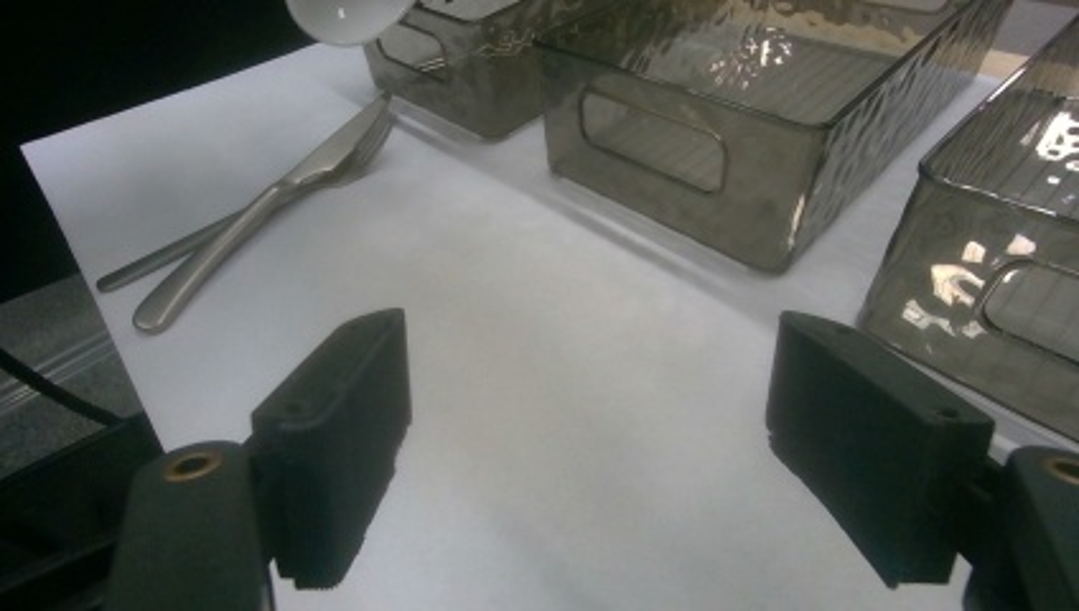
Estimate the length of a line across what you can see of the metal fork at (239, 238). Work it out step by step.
Physical span: about 20.1 cm
Edge pixels: (134, 323), (391, 118)
Apparent span = sqrt((391 - 134)^2 + (323 - 118)^2) = 329 px
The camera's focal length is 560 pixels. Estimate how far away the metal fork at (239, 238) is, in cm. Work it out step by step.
Depth = focal length * physical span / apparent span = 560 * 20.1 / 329 = 34.2 cm
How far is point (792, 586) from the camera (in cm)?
16.5
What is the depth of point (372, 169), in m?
0.352
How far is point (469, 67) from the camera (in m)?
0.327
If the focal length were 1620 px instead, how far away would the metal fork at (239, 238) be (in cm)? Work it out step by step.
Depth = focal length * physical span / apparent span = 1620 * 20.1 / 329 = 99.0 cm
